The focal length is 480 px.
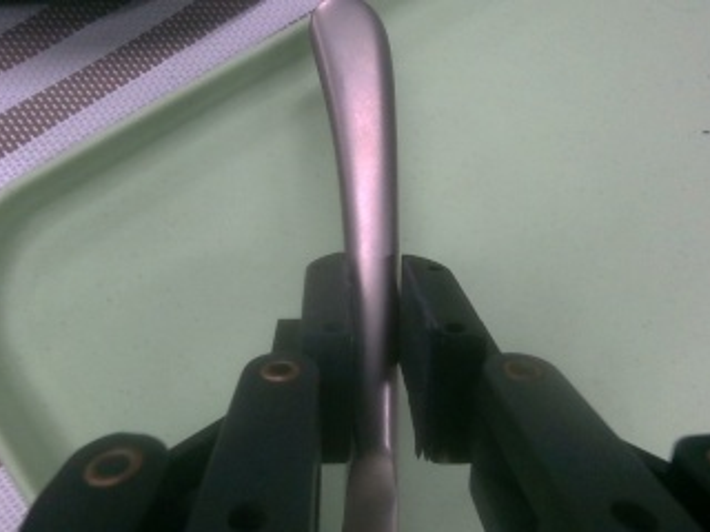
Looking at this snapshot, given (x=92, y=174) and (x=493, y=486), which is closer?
(x=493, y=486)

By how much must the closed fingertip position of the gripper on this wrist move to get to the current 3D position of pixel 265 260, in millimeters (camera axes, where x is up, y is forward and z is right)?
(9, 17, -28)

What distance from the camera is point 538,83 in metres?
0.15

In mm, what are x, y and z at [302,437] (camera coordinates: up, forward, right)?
(-21, 58, -6)

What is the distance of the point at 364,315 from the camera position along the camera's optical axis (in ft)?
0.31

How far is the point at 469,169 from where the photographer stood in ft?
0.48

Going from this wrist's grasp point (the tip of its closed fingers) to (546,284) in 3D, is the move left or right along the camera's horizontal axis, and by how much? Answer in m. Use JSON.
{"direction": "right", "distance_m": 0.052}

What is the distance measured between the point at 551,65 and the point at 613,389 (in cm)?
10.2

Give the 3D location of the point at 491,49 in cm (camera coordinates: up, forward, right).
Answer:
(6.8, 15.4, 4.3)

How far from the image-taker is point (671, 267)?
15.1cm

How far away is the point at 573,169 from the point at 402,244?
0.06 metres

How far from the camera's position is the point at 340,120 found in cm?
9.8

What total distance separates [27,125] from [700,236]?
203 millimetres

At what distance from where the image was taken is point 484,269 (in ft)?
0.46

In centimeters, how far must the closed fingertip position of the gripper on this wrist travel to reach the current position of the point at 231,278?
3.9

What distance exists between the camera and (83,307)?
0.395ft

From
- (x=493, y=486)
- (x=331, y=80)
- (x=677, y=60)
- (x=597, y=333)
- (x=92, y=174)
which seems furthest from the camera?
(x=677, y=60)

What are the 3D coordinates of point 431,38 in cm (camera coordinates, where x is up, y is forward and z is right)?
(7.1, 15.1, 2.4)

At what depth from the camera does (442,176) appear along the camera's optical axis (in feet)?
0.47

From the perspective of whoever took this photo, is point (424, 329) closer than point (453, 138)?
Yes

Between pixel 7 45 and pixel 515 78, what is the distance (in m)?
0.15

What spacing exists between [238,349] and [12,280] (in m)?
0.06

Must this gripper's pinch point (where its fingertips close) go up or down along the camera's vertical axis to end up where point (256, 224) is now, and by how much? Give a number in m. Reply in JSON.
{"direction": "up", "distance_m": 0.019}

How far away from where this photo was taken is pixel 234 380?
0.407 feet

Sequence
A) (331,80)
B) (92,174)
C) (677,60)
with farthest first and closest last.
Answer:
(677,60), (92,174), (331,80)

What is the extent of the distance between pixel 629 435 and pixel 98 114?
17.6 centimetres

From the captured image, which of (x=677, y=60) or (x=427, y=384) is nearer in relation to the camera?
(x=427, y=384)
